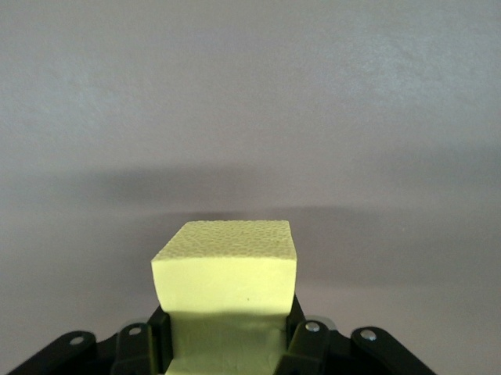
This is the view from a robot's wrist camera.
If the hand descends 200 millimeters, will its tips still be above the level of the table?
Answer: Nope
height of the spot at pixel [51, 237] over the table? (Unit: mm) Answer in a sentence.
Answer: It's 0 millimeters up.
